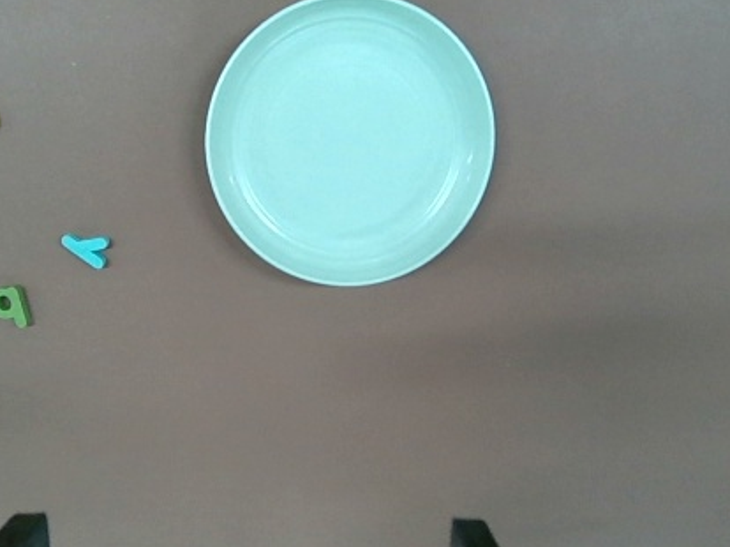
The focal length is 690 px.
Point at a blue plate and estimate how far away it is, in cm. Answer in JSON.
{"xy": [353, 131], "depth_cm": 48.5}
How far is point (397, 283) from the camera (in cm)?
52.0
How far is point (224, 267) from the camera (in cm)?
51.3
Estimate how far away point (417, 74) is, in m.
0.47
